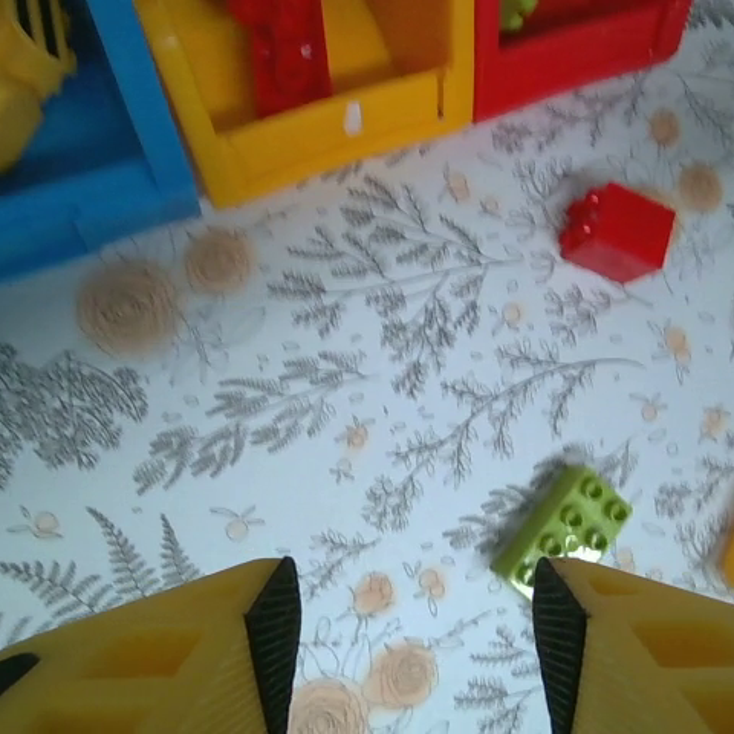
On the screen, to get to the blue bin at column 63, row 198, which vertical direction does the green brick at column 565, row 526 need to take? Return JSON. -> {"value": "up"}
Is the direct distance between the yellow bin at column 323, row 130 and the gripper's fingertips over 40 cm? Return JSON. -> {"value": false}
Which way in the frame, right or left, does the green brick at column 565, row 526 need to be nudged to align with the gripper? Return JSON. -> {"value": "left"}
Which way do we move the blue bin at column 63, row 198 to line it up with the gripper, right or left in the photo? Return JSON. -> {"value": "right"}
